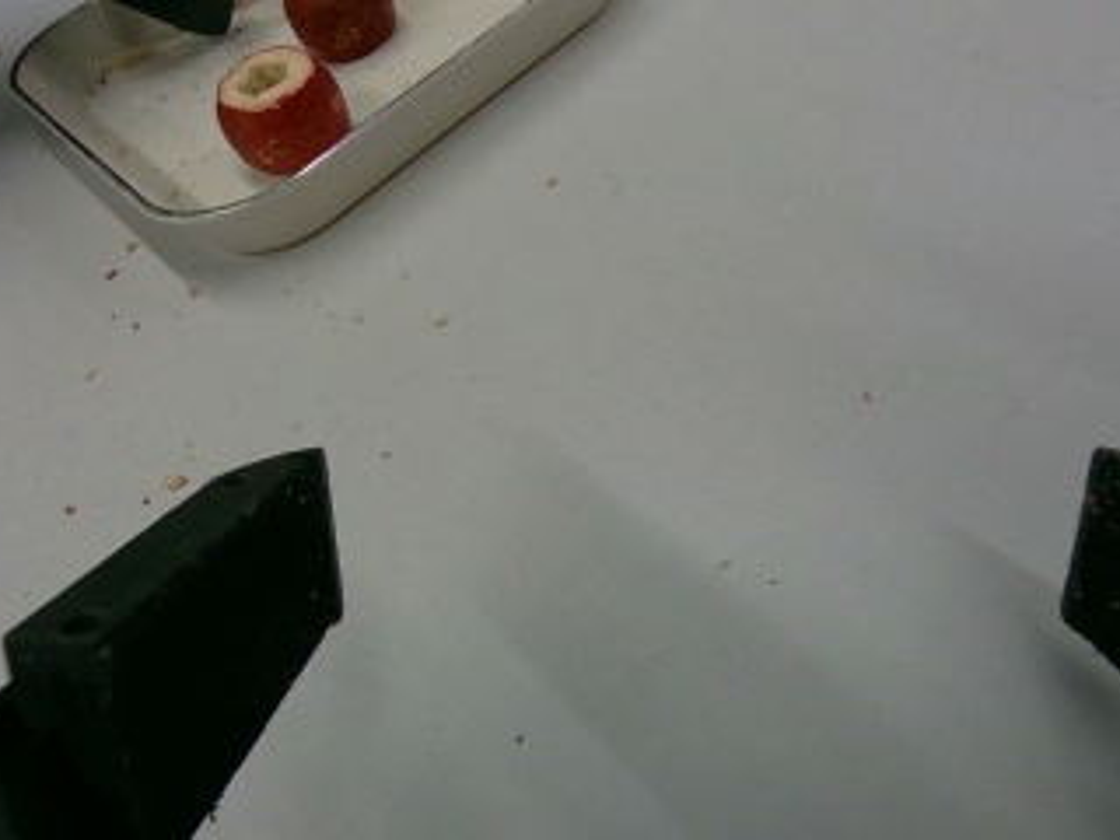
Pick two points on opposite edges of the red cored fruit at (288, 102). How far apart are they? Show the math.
Real size: about 3.0 cm
Opposite edges: (229, 142), (331, 74)
Size in the image = sqrt((331 - 229)^2 + (142 - 74)^2) = 123 px
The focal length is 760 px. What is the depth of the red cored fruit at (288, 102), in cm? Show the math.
Distance from the camera = focal length * real size / size in the image = 760 * 3.0 / 123 = 18.5 cm
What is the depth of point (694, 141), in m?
0.174
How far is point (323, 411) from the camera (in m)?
0.152
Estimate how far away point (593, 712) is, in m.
0.110
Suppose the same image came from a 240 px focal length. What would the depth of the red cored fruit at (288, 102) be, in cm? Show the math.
Distance from the camera = focal length * real size / size in the image = 240 * 3.0 / 123 = 5.9 cm
